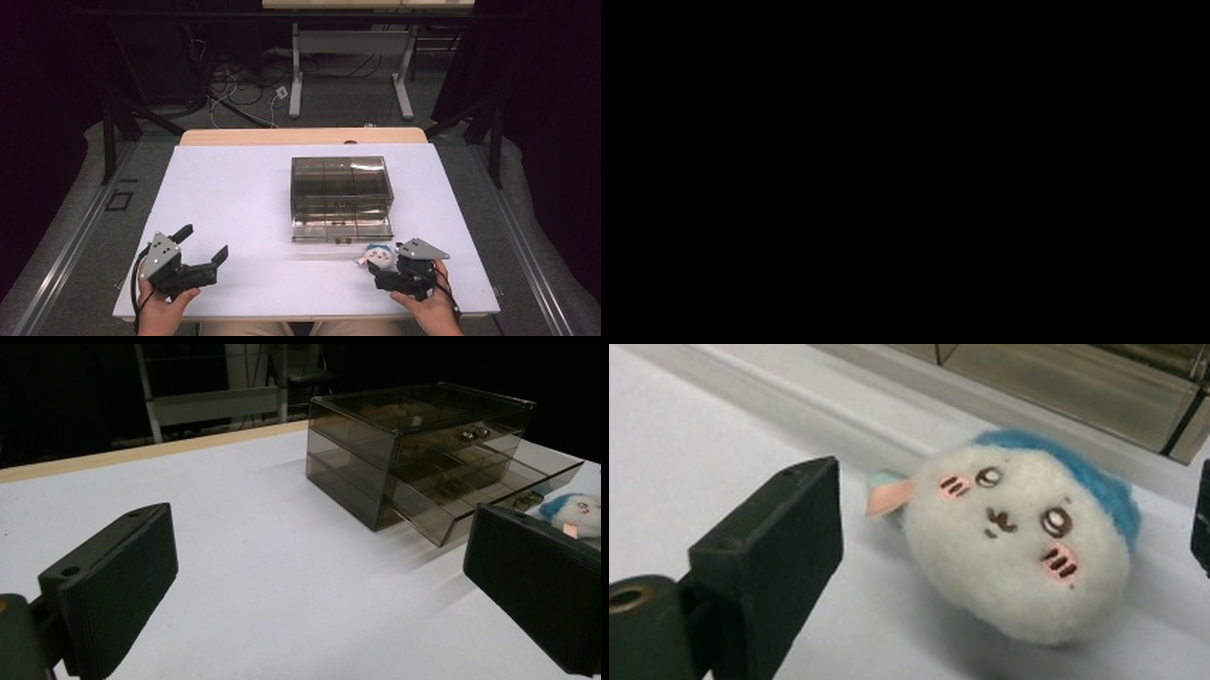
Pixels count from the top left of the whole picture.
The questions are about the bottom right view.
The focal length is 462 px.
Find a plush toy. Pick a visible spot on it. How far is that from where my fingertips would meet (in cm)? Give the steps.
Where the fingertips would meet: at (1013, 480), depth ≈ 11.2 cm
Plush toy: at (1027, 543), depth ≈ 10.7 cm
Ahead = object depth − fingertip depth = 10.7 − 11.2 = -0.5 cm
Right of the fingertips ≈ 0.3 cm
Down from the fingertips ≈ 1.4 cm
Distance = √(ahead² + right² + down²) = √((-0.5)² + 0.3² + 1.4²) = 1.5 cm
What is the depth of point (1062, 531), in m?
0.109
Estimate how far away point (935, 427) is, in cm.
17.3
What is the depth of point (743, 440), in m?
0.169
